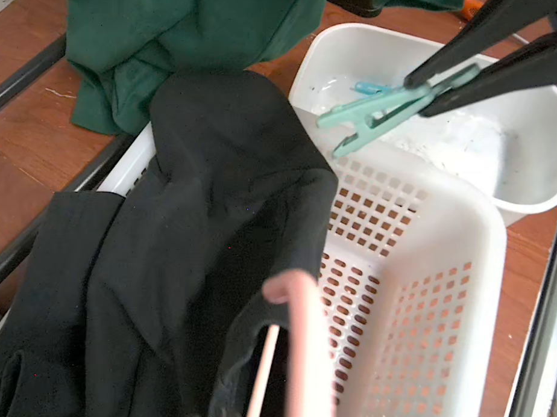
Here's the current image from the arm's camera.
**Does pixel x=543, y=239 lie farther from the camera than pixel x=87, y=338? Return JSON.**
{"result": true}

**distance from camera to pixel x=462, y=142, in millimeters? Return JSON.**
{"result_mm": 478}

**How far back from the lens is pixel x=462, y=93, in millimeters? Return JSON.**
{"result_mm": 208}

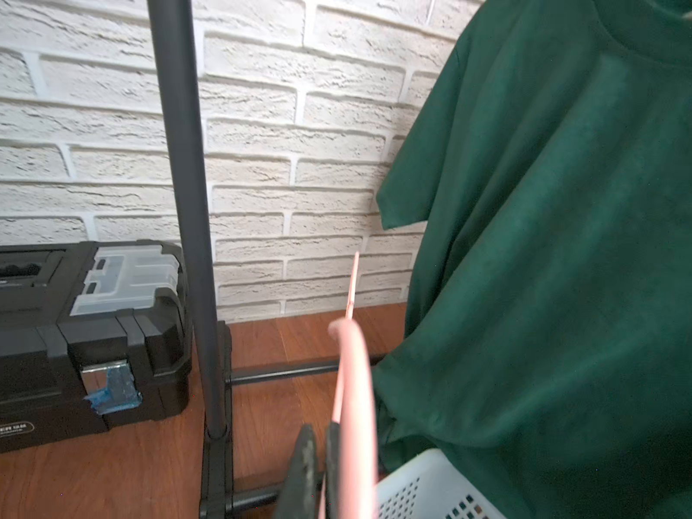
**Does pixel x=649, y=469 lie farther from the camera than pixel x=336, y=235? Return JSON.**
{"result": false}

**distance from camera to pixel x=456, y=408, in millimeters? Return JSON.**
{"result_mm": 316}

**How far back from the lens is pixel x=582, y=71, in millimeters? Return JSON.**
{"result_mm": 258}

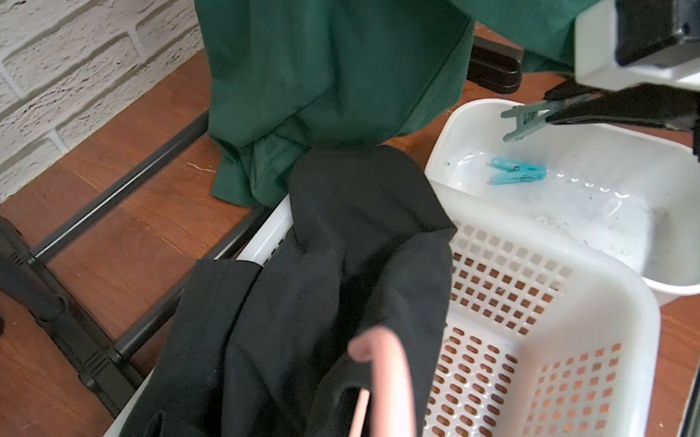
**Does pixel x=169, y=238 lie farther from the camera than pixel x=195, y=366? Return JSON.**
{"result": true}

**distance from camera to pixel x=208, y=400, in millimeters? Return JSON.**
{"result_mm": 242}

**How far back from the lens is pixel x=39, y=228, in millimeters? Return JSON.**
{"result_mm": 444}

